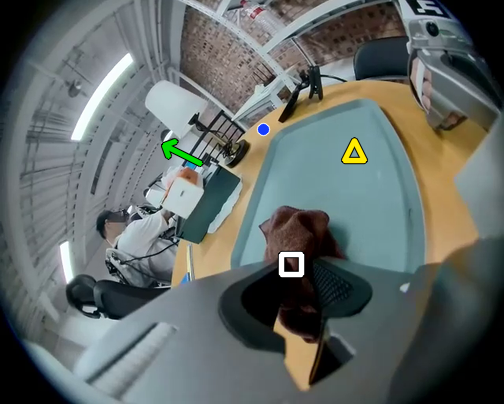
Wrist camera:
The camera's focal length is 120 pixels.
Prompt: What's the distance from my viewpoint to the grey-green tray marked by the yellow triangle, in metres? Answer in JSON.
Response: {"value_m": 0.137}

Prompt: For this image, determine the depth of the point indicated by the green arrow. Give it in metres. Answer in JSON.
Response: {"value_m": 3.417}

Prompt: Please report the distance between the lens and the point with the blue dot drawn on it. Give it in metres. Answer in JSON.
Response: {"value_m": 0.415}

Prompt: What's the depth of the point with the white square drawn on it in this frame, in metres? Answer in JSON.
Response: {"value_m": 0.097}

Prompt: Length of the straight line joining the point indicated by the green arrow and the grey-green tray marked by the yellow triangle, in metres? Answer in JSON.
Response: {"value_m": 5.051}

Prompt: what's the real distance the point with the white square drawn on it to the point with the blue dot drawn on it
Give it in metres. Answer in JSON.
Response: {"value_m": 0.455}

